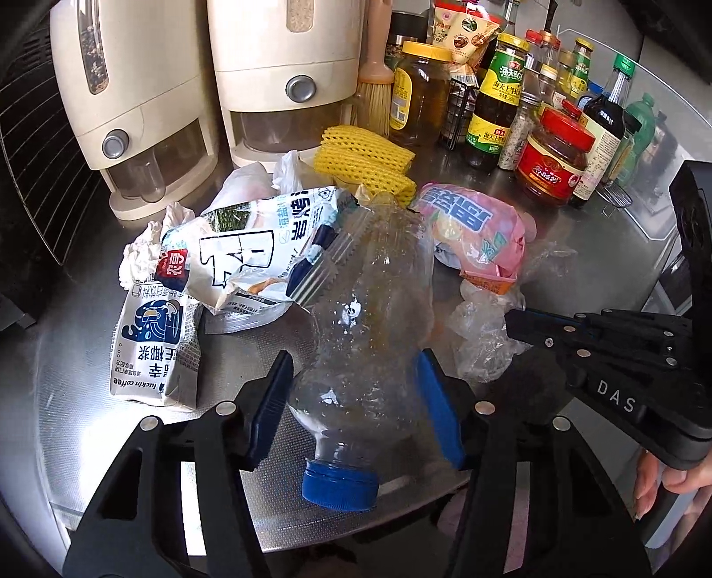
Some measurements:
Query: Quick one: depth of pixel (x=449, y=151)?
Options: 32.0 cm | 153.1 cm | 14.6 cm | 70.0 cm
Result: 32.0 cm
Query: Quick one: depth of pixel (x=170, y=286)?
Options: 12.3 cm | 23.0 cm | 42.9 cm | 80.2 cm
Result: 12.3 cm
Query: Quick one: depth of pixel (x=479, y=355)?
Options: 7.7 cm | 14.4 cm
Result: 14.4 cm
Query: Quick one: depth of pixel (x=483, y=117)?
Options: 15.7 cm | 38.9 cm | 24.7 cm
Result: 24.7 cm
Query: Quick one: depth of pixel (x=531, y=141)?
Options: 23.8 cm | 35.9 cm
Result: 23.8 cm
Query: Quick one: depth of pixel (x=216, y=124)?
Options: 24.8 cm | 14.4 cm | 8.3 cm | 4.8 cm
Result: 24.8 cm
